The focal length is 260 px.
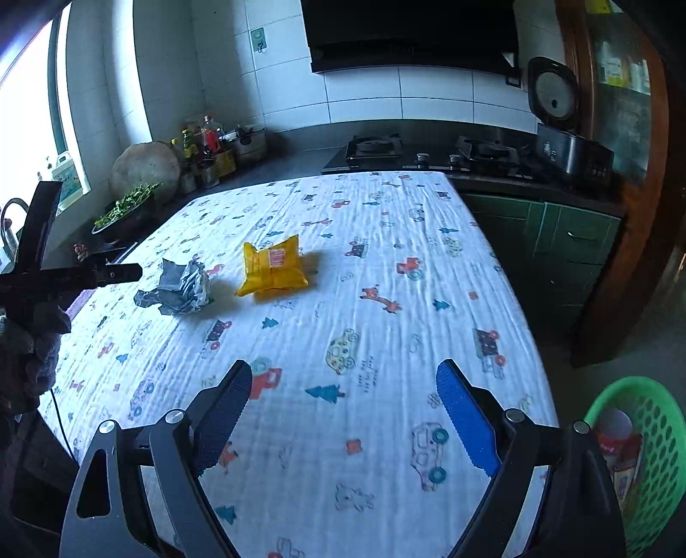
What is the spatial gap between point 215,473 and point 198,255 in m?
0.371

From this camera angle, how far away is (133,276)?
7.86 inches

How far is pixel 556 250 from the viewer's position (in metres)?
0.664

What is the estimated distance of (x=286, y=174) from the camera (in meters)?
0.787

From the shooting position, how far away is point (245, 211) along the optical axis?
54.5cm

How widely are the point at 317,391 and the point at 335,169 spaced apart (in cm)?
69.9

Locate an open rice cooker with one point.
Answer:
[562,137]

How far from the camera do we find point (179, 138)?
827 millimetres

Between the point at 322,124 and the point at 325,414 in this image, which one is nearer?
the point at 325,414

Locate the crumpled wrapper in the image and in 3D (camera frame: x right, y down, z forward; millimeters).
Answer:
(182,288), at (-204, -5, 294)

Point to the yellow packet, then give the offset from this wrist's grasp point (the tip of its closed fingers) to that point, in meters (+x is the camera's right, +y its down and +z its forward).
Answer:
(275, 268), offset (-0.078, -0.063, 0.165)

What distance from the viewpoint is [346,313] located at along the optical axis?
27.1cm

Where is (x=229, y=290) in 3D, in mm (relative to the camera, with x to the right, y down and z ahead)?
(-149, -3, 326)

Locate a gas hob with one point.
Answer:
(429,153)

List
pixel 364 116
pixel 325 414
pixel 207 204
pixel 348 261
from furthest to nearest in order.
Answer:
1. pixel 364 116
2. pixel 207 204
3. pixel 348 261
4. pixel 325 414

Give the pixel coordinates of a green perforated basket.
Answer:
(656, 429)

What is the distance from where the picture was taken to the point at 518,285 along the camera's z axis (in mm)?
795

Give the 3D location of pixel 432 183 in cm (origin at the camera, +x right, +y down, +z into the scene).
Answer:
(20.5, -24.9, 54.2)

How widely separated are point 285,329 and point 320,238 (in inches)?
7.18

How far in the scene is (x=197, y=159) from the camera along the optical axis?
87.8 cm

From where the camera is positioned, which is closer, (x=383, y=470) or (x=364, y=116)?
(x=383, y=470)

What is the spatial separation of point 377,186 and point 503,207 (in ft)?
1.299
